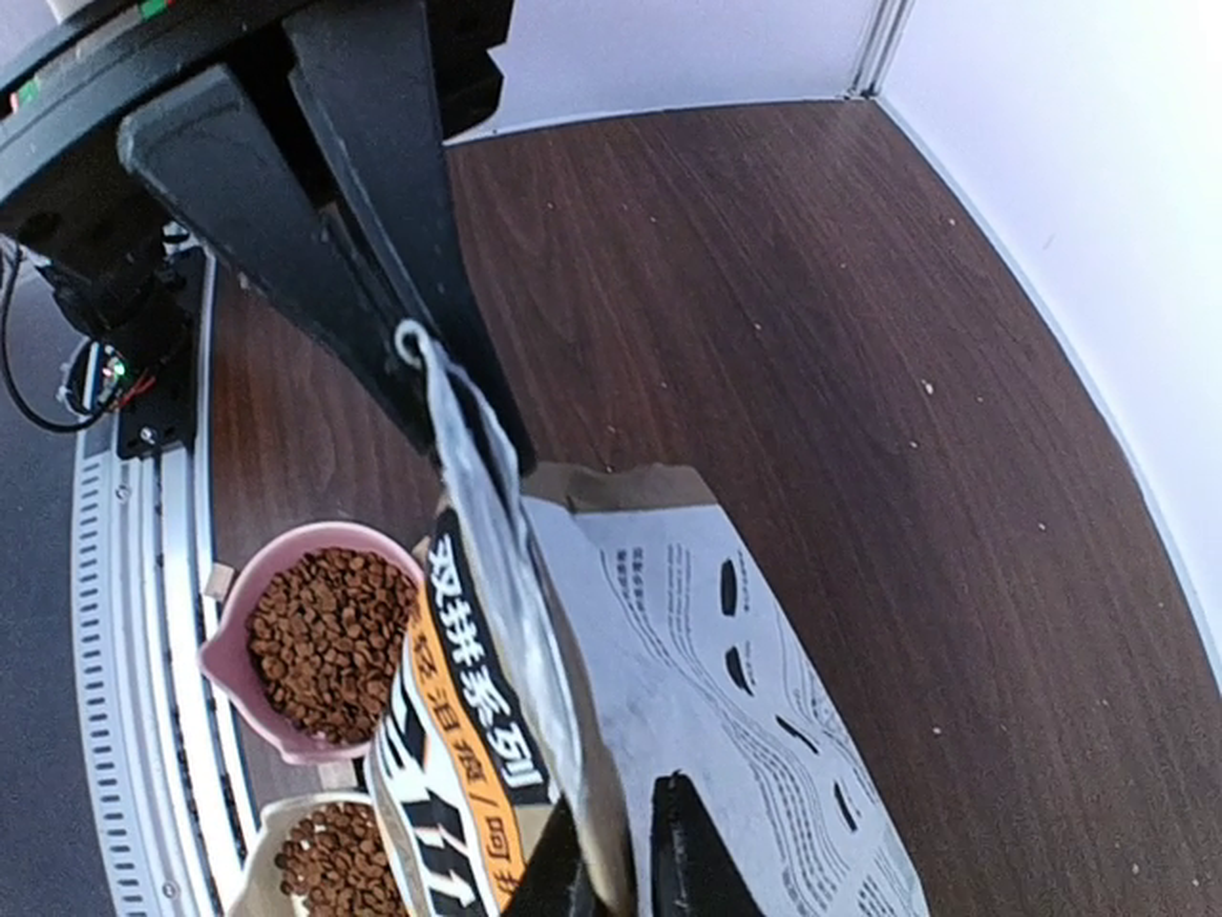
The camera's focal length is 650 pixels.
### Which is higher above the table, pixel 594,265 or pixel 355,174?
pixel 355,174

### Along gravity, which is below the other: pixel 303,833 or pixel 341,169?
pixel 303,833

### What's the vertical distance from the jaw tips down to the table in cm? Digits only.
27.0

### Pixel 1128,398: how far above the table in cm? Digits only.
1.9

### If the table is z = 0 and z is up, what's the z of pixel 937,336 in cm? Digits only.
0.0

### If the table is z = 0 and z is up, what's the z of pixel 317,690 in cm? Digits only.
4.5

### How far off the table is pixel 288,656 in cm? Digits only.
4.0

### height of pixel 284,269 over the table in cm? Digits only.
31.3

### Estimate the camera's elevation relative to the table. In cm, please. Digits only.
37.6

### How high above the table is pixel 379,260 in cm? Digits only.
30.9

